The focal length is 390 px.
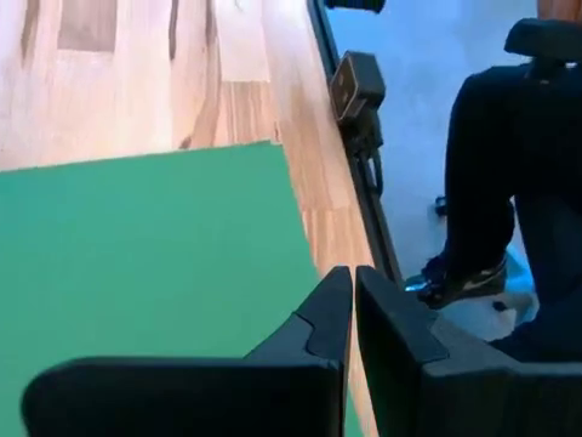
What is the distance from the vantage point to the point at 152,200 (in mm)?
288

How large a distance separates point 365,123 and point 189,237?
0.554 feet

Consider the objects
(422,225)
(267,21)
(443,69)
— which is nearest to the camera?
(267,21)

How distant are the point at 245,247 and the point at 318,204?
0.229 feet

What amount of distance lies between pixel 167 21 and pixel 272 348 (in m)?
0.404

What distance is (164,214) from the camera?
28.5cm

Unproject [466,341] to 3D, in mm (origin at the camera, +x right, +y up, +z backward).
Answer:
(29, -20, -63)

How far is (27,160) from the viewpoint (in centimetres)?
28.6

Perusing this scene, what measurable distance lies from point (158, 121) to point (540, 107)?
0.512 m

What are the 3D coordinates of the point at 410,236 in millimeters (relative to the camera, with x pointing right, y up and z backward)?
(386, -57, -1249)

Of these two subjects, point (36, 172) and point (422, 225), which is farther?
point (422, 225)

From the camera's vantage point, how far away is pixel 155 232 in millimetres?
277

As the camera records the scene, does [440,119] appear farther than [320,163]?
Yes

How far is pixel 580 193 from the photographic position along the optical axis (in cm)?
51.3

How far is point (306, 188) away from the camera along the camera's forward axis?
1.050 ft

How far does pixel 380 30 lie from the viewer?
5.711 feet

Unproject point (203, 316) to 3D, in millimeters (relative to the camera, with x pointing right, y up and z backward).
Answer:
(-56, -63, -256)

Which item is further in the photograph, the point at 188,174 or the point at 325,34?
the point at 325,34

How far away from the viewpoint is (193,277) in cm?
26.7

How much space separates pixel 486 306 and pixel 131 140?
115.0cm

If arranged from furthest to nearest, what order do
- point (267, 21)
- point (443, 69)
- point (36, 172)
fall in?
point (443, 69) > point (267, 21) > point (36, 172)

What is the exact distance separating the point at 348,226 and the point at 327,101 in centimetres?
13.3

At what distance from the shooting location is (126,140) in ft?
1.016
